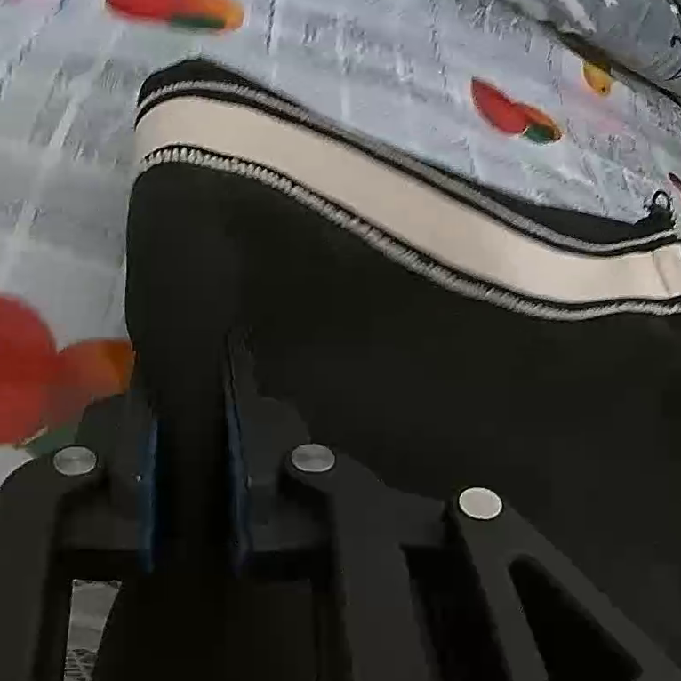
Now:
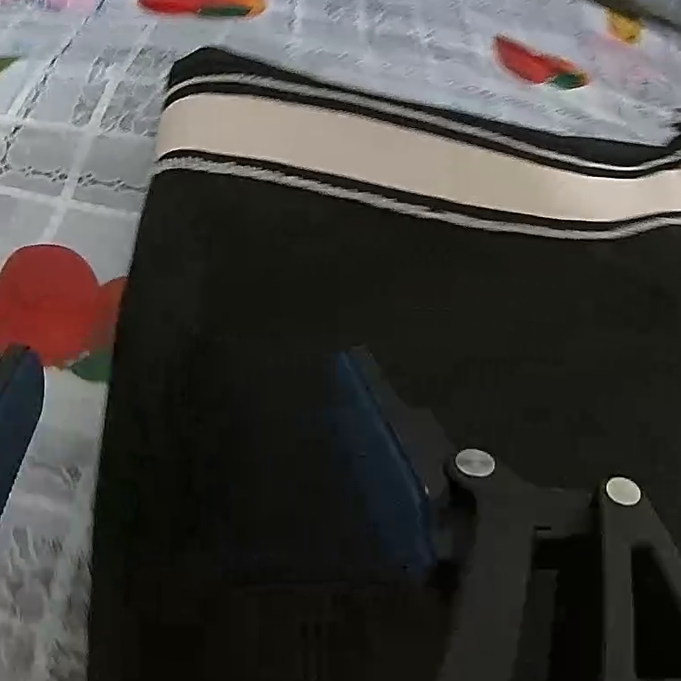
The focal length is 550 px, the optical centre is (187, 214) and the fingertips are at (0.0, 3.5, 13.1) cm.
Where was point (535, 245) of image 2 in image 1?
[504, 318]
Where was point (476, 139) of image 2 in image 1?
[449, 194]
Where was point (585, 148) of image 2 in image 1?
[558, 220]
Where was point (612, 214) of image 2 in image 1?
[580, 294]
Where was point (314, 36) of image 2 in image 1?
[290, 61]
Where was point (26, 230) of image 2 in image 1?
out of view
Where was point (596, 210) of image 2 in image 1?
[564, 288]
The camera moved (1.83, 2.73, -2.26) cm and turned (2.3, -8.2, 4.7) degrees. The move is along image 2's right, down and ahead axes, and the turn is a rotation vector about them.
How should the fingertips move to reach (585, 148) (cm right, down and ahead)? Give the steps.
Match in image 1: (558, 220)
Lens distortion: large, but it has little effect on this depth
Without the rotation = (558, 220) rotated by (-2.3, 8.2, -4.7) degrees = (686, 207)
Parallax in x = 686 - 585 = 101 px
Pixels from centre = 686 - 187 = 499 px
Depth = (focal length × move right - pixels from centre × move ahead) / parallax = (550 × 1.83 - 499 × (-2.26)) / 101 = (1006.5 - (-1127.74)) / 101 = 2134.24 / 101 = 21.1 cm
Right of the camera ≈ 19.1 cm
Down from the camera ≈ -3.2 cm
Offset = (right, down, depth) - fingertips = (19.1, -3.2, 21.1) - (0.0, 3.5, 13.1) = (19.1, -6.7, 8.0) cm
Between the fingers? no
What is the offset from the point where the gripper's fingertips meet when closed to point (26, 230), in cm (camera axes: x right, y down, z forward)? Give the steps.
Match in image 1: out of view, so can't triangulate
Depth by eye ≈ 20.7 cm
Right of the camera = (x - centre x) × depth / focal length = (26 - 187) × 20.7 / 550 = -6.1 cm
Down from the camera = (y - centre y) × depth / focal length = (230 - 214) × 20.7 / 550 = 0.6 cm
Offset = (right, down, depth) - fingertips = (-6.1, 0.6, 20.7) - (0.0, 3.5, 13.1) = (-6.1, -2.9, 7.6) cm
Between the fingers? no
